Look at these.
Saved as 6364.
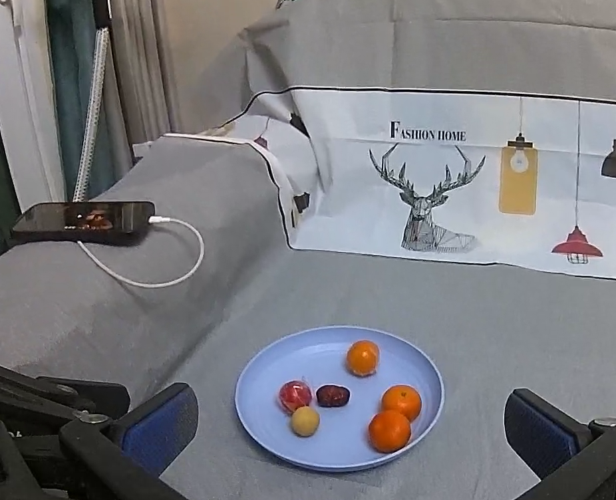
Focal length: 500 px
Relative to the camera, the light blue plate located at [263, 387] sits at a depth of 19.5 inches.
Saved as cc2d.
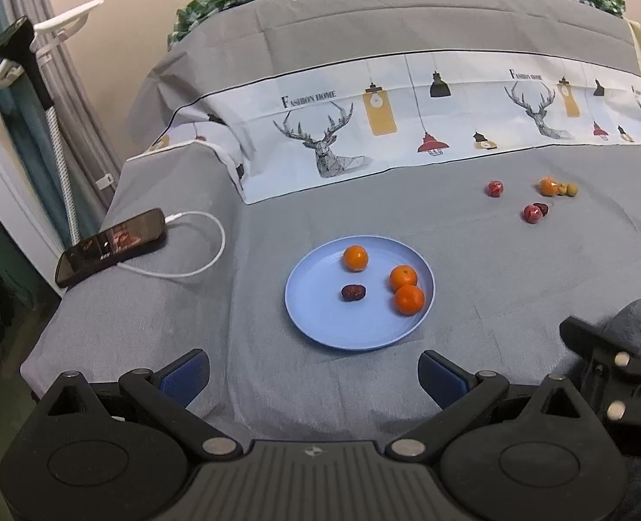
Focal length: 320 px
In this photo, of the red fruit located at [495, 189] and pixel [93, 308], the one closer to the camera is pixel [93, 308].
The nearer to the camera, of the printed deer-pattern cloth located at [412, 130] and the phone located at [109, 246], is the phone.
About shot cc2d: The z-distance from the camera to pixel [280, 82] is 26.3 inches.
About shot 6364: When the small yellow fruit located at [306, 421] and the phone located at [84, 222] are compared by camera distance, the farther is the phone.
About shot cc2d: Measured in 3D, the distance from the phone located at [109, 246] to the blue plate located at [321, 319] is 11.4 inches.
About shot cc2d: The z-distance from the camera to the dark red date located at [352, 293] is 16.6 inches.
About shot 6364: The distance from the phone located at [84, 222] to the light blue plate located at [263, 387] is 10.3 inches.
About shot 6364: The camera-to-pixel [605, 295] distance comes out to 23.2 inches.
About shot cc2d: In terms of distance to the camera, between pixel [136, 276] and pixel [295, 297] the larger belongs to pixel [295, 297].
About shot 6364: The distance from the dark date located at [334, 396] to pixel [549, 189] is 20.1 inches.
